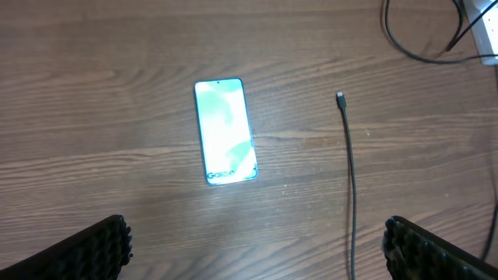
Query: gripper has to go right for the phone at 227,143? Answer yes or no.
Result: No.
Query: How far is the phone at 227,143 in front of your fingers, counting only the direction they point? (Unit: inches) Roughly is fine. Leave out the unit.
Result: 10
